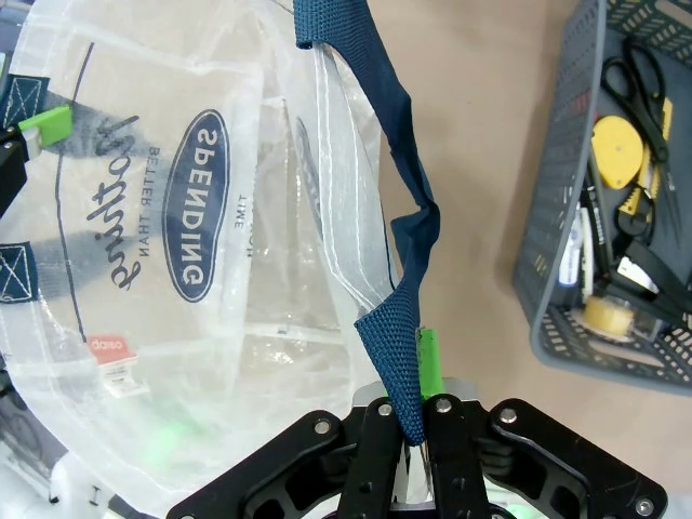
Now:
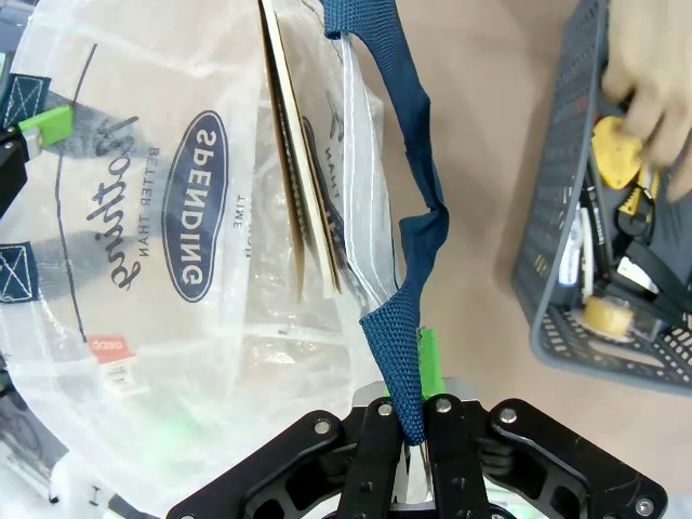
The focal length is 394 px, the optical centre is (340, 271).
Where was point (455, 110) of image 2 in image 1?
[455, 110]
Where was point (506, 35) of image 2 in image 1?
[505, 34]
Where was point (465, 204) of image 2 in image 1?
[465, 204]
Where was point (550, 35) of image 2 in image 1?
[550, 34]
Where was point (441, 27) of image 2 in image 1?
[440, 27]
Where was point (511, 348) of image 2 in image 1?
[512, 348]
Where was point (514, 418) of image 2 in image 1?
on the gripper
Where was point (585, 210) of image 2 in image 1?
[585, 210]
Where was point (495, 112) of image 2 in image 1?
[495, 112]
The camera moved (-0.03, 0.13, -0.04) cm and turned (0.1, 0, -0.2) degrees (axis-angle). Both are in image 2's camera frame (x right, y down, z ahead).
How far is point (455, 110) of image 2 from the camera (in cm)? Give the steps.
Same point in image 1: (455, 110)
Lens distortion: too large to triangulate
Depth ≈ 32.8 cm
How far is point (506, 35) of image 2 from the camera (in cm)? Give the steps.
Same point in image 1: (505, 34)
Lens distortion: too large to triangulate
Depth ≈ 30.4 cm
